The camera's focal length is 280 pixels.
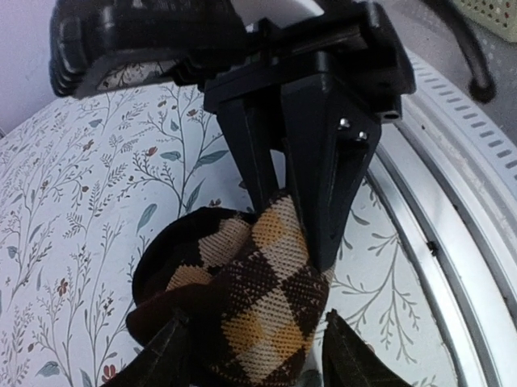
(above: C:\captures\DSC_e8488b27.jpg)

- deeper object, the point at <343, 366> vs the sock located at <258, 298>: the sock located at <258, 298>
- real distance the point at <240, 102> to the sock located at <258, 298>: 8.0 cm
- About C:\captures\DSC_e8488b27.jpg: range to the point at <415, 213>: 14.3 cm
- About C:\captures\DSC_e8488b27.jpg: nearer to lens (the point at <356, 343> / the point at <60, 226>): the point at <356, 343>
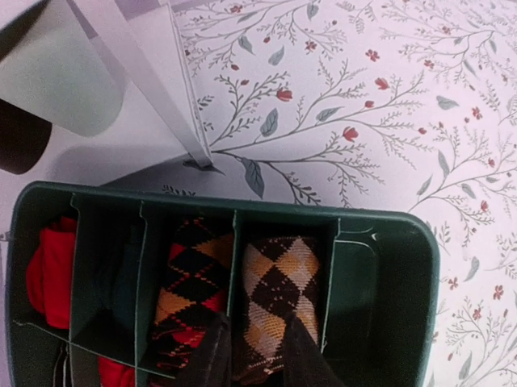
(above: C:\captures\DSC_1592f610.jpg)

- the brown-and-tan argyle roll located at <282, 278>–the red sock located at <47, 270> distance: 17.7 cm
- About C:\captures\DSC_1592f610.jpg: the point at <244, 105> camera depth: 25.9 cm
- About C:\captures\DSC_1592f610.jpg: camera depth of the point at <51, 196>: 17.4 cm
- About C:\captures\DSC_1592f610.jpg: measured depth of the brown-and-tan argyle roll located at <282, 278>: 15.6 cm
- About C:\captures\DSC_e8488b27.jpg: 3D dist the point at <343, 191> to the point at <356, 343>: 7.2 cm
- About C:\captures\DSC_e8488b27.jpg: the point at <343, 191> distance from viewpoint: 12.5 cm
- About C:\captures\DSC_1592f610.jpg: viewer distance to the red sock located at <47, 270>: 16.4 cm
